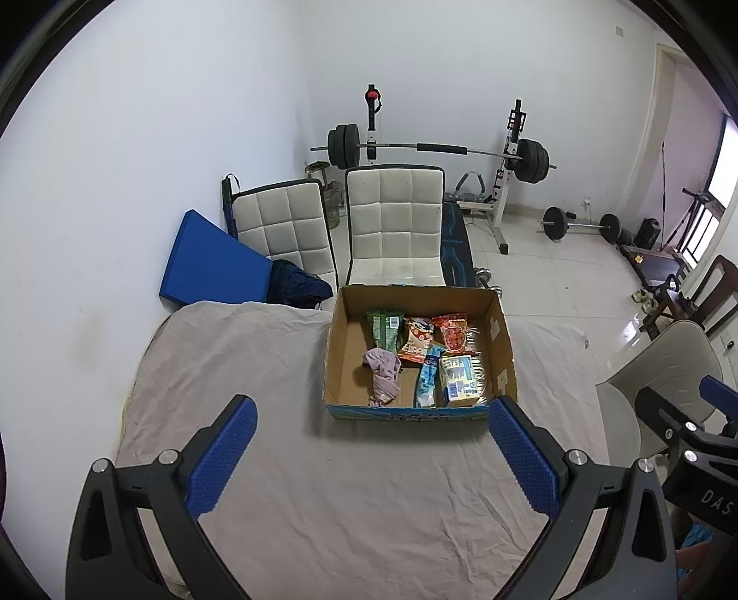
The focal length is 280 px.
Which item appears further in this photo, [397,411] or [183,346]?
[183,346]

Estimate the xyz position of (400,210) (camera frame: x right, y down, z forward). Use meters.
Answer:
(0.084, -0.453, 1.181)

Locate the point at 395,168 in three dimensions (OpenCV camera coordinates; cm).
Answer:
(6.0, -60.2, 106.3)

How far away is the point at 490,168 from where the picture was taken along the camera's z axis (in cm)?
201.2

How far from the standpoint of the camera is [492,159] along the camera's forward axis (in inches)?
76.46

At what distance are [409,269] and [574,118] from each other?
2.106m

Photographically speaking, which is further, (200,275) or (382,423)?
(200,275)

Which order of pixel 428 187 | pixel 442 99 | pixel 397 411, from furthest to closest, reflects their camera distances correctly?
pixel 442 99 > pixel 428 187 > pixel 397 411

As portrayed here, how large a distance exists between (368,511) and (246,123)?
169.5 cm

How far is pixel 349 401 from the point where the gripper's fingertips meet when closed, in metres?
0.490

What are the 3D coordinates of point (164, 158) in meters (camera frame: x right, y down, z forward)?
(-0.777, -0.554, 0.655)

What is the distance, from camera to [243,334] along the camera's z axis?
699 millimetres

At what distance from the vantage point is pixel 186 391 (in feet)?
1.916

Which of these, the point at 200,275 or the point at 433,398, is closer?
the point at 433,398

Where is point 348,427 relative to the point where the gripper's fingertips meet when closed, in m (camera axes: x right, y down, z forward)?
(-0.071, 0.207, 0.426)

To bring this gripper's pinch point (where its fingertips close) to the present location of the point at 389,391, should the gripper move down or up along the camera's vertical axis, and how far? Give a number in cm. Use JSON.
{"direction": "down", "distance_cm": 13.2}

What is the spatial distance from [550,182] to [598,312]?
50.31 inches

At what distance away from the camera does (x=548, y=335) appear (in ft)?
2.238

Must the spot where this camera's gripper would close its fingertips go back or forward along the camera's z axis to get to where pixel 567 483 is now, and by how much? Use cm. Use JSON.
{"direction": "back", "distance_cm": 6.9}

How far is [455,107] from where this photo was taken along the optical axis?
166.9 cm

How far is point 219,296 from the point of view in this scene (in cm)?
94.8

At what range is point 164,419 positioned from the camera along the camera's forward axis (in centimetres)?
53.2

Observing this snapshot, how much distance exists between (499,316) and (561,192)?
2.428 m

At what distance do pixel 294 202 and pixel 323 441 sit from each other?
3.225 ft

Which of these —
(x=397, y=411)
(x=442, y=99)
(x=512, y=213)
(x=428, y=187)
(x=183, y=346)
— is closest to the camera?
(x=397, y=411)

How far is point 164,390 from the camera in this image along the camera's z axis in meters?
0.583

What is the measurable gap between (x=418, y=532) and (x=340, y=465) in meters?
0.213
